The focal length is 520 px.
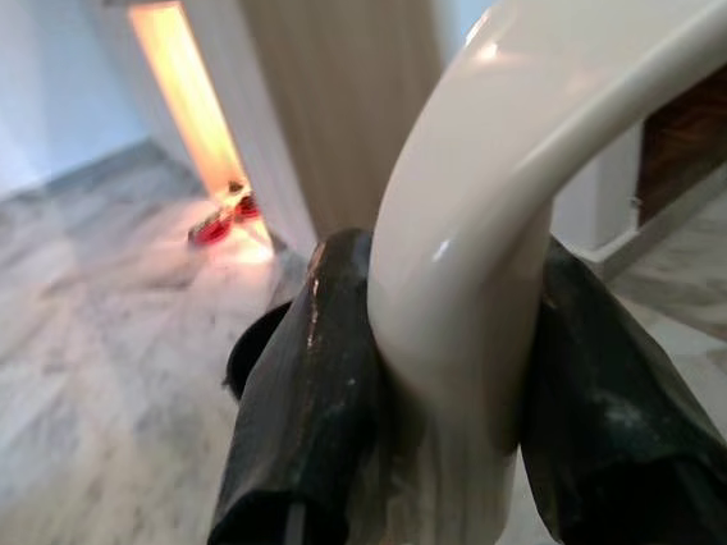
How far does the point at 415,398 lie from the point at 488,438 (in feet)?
0.05

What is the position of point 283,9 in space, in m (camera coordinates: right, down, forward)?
(-0.149, -0.489, 0.949)

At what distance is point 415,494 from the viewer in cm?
7.5

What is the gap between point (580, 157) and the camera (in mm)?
65

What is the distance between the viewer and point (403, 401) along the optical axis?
0.211ft

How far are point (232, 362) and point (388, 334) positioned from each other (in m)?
0.83

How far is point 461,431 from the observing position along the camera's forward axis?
68 millimetres

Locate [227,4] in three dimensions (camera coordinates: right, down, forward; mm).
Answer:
(-253, -498, 950)

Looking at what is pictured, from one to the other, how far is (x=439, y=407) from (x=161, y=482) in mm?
1097

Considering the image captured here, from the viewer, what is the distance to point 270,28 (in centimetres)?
95.3

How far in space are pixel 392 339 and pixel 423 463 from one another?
0.02 m

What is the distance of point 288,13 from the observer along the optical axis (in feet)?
3.14

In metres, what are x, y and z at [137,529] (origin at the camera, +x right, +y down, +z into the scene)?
(-0.403, 0.458, 0.952)

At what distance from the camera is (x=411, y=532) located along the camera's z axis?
0.08m

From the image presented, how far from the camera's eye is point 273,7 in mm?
939

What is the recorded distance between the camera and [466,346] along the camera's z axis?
0.191ft
